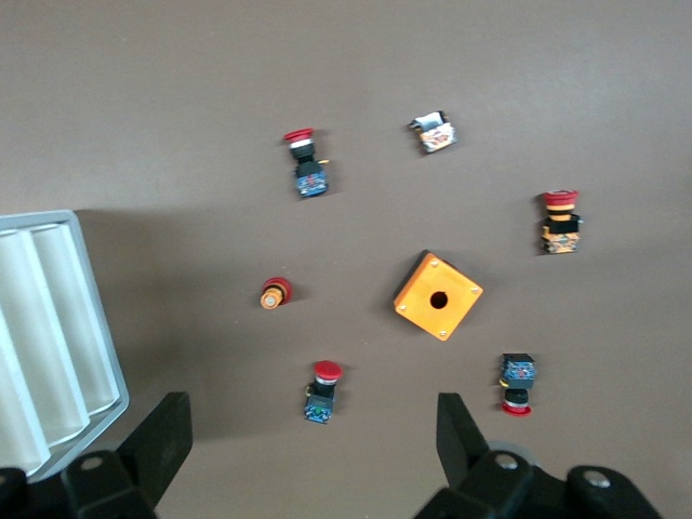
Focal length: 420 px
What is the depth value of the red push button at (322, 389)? Around 55.3 centimeters.
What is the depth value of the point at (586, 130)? Around 50.1 centimeters.
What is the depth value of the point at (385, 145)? Around 51.2 centimeters.
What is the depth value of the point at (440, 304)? Around 49.4 centimeters.
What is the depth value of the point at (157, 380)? Around 58.7 centimeters.
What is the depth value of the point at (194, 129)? Around 51.6 centimeters.
